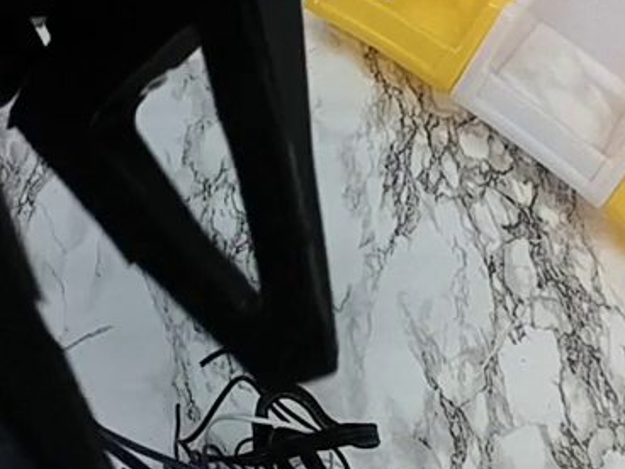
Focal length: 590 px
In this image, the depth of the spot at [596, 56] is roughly 44.4 cm.
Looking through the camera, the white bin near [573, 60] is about 44.2 cm away.
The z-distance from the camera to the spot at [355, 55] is 40.7 cm.
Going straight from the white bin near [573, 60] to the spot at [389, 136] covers 19.9 cm.
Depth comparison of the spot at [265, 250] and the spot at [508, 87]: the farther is the spot at [508, 87].
